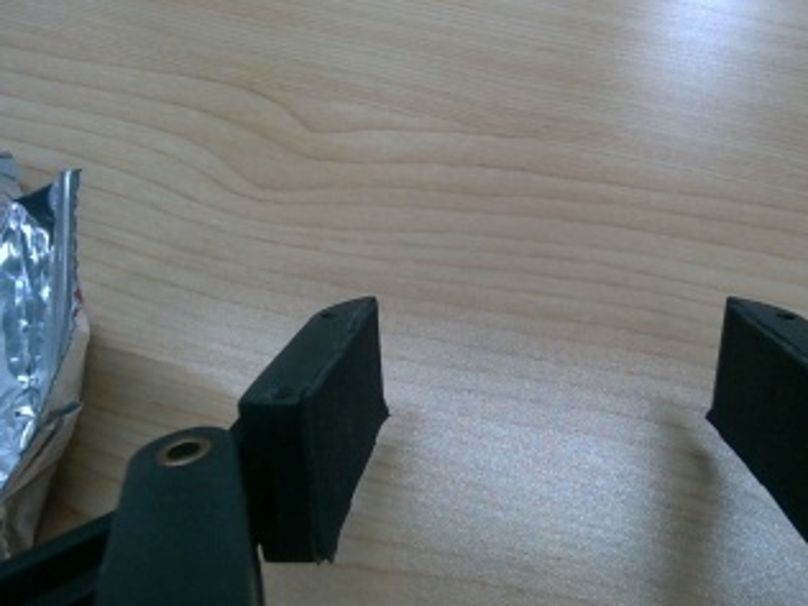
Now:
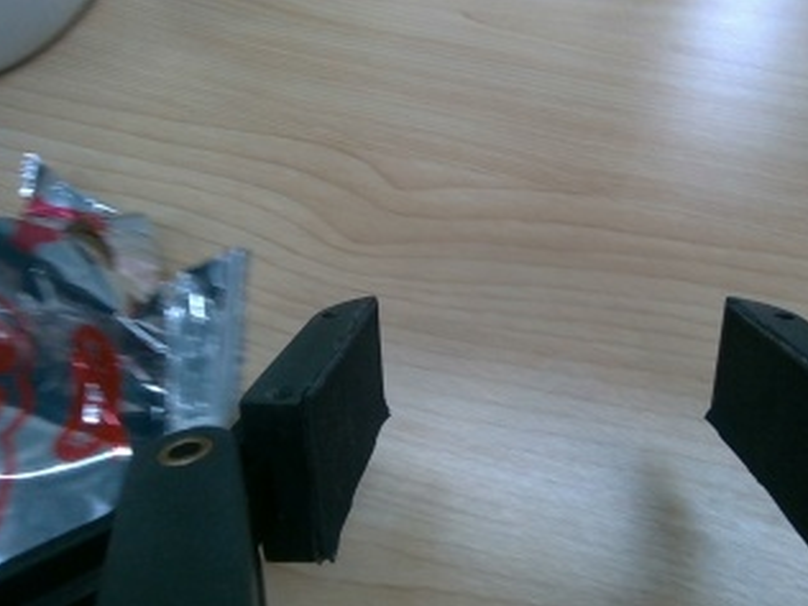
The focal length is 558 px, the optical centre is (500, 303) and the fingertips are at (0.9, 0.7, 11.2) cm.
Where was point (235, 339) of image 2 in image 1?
[70, 278]
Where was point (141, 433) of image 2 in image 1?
out of view
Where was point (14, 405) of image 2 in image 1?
out of view
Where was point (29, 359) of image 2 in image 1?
out of view
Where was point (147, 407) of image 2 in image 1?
out of view
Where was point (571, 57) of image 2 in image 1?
out of view
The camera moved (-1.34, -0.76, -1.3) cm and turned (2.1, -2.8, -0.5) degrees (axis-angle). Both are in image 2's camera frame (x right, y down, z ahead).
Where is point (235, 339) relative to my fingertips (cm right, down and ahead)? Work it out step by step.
In image 1: (70, 278)
Lens distortion: small
Corrected for the turn = (70, 278) rotated by (-2.1, 2.8, 0.5) degrees = (112, 295)
Parallax in x = 112 - 235 = -123 px
Pixels from centre = 112 - 500 = -388 px
Depth = (focal length * move right - pixels from centre * move ahead) / parallax = (558 * (-1.34) - (-388) * (-1.3)) / (-123) = (-747.72 - 504.4) / (-123) = -1252.12 / (-123) = 10.2 cm
Right of the camera = (x - centre x) * depth / focal length = (235 - 500) * 10.2 / 558 = -4.8 cm
Down from the camera = (y - centre y) * depth / focal length = (339 - 303) * 10.2 / 558 = 0.7 cm
From the fingertips = (right, down, depth) - fingertips = (-4.8, 0.7, 10.2) - (0.9, 0.7, 11.2) = (-5.7, 0.0, -1.0) cm
Between the fingers? no
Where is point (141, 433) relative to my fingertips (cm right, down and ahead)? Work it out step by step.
In image 1: out of view, so can't triangulate
Depth ~ 12.1 cm
Right of the camera = (x - centre x) * depth / focal length = (141 - 500) * 12.1 / 558 = -7.8 cm
Down from the camera = (y - centre y) * depth / focal length = (433 - 303) * 12.1 / 558 = 2.8 cm
From the fingertips = (right, down, depth) - fingertips = (-7.8, 2.8, 12.1) - (0.9, 0.7, 11.2) = (-8.7, 2.1, 0.9) cm
Between the fingers? no
